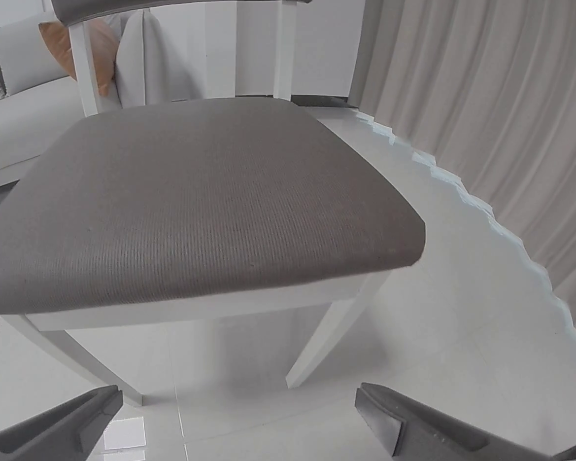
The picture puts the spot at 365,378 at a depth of 20.6 in.
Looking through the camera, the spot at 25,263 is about 4.3 in away.
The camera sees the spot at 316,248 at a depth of 6.3 in.
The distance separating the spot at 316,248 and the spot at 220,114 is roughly 10.0 in.
